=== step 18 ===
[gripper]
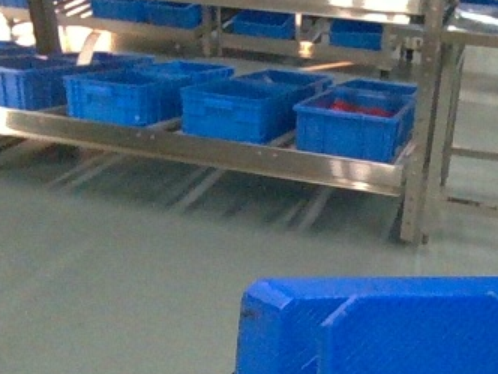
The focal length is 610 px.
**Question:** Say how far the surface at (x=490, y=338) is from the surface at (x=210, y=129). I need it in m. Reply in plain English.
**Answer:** As the crow flies, the surface at (x=490, y=338) to the surface at (x=210, y=129) is 2.20 metres.

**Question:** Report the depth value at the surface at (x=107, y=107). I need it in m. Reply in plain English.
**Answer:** From where the picture was taken, the surface at (x=107, y=107) is about 2.34 metres away.

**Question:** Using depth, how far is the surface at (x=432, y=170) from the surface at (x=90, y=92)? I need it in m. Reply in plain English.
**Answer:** The estimated distance from the surface at (x=90, y=92) to the surface at (x=432, y=170) is 1.25 metres.

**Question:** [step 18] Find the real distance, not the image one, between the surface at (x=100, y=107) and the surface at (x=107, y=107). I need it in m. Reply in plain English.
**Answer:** From the surface at (x=100, y=107) to the surface at (x=107, y=107) it is 0.03 metres.

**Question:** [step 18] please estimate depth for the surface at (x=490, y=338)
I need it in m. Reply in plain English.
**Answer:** The camera is separated from the surface at (x=490, y=338) by 0.07 metres.

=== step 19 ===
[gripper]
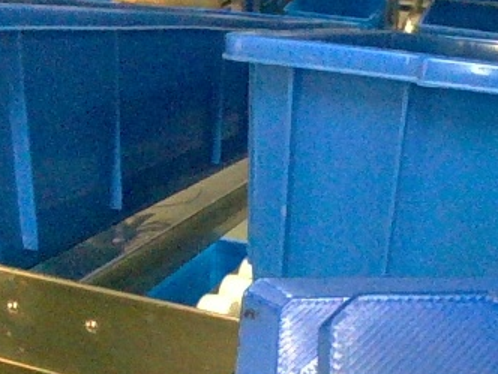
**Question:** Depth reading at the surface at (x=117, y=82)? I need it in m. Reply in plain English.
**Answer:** From the viewpoint of this photo, the surface at (x=117, y=82) is 0.50 metres away.

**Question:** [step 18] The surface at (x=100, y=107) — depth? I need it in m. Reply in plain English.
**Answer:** The camera sees the surface at (x=100, y=107) at a depth of 2.35 metres.

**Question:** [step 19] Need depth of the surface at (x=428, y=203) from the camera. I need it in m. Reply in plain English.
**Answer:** Looking through the camera, the surface at (x=428, y=203) is about 0.35 metres away.

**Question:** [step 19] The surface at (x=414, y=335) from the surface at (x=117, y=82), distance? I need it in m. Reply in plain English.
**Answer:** The actual distance between the surface at (x=414, y=335) and the surface at (x=117, y=82) is close to 0.46 metres.

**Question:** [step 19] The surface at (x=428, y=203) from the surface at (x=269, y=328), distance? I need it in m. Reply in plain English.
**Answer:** Measured point to point, the surface at (x=428, y=203) and the surface at (x=269, y=328) are 0.29 metres apart.

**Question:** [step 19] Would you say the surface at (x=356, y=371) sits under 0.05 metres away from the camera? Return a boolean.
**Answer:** false

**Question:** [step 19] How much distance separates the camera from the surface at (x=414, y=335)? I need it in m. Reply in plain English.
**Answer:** The surface at (x=414, y=335) appears at a camera distance of 0.07 metres.

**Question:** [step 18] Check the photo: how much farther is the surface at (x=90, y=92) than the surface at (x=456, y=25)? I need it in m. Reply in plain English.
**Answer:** From the viewpoint, the surface at (x=90, y=92) is farther than the surface at (x=456, y=25) by approximately 0.38 metres.

